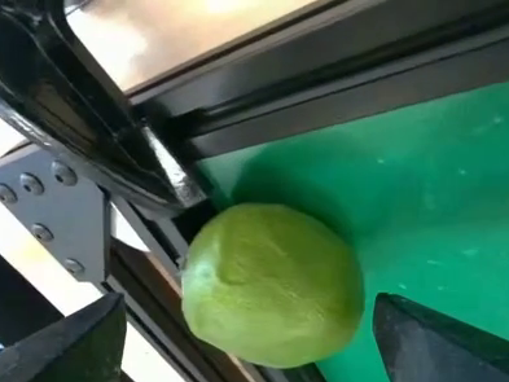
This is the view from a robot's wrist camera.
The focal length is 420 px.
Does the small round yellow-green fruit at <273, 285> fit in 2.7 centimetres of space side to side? No
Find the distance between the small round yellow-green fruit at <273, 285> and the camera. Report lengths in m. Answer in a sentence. The small round yellow-green fruit at <273, 285> lies at roughly 0.103 metres from the camera.
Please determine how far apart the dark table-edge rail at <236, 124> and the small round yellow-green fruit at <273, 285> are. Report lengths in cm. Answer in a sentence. From the dark table-edge rail at <236, 124> to the small round yellow-green fruit at <273, 285> it is 3.9 centimetres.
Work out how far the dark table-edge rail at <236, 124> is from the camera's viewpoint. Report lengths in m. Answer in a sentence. The distance from the camera to the dark table-edge rail at <236, 124> is 0.095 metres.
